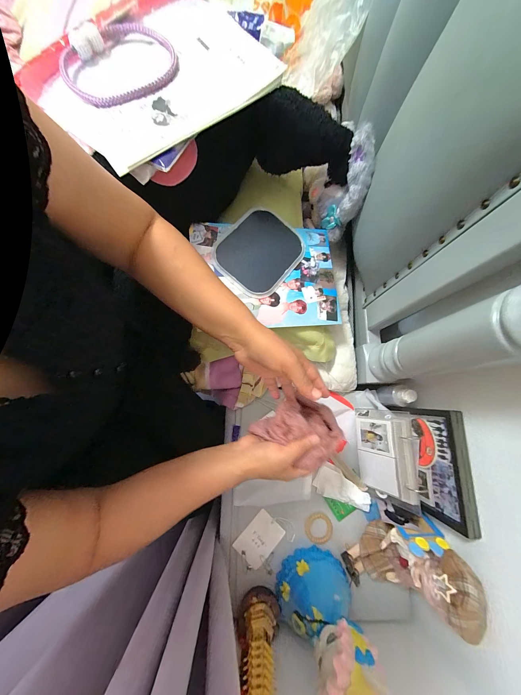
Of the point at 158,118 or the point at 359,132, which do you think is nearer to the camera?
the point at 158,118

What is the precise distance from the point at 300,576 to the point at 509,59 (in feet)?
2.66

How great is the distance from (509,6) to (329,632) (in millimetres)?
788

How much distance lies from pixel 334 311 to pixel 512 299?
264 millimetres

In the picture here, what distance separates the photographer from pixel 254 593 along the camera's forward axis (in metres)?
0.47

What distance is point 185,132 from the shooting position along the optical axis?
1.041 ft

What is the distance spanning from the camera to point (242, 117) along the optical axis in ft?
1.28

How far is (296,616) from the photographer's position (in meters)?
0.42

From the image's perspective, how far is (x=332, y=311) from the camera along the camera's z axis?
1.562 ft

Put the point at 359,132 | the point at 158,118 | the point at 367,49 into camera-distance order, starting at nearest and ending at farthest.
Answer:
the point at 158,118 < the point at 359,132 < the point at 367,49

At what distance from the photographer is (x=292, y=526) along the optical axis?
50.5 cm

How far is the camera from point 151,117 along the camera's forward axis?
1.073 ft

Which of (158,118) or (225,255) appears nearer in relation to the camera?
(158,118)

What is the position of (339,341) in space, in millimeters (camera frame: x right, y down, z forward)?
(175, -13, 529)

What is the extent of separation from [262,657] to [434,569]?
299mm

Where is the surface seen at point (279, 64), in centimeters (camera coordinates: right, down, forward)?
(2.6, -39.5, 33.1)

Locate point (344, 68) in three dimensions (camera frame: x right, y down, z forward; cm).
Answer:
(23.7, -78.1, 66.7)

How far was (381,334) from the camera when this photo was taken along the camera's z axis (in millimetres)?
529

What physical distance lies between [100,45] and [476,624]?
96.1 centimetres

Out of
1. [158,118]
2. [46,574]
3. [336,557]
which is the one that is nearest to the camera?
[46,574]

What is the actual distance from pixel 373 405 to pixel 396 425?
0.10m

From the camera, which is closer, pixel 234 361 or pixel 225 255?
pixel 225 255

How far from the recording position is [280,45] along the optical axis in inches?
14.96
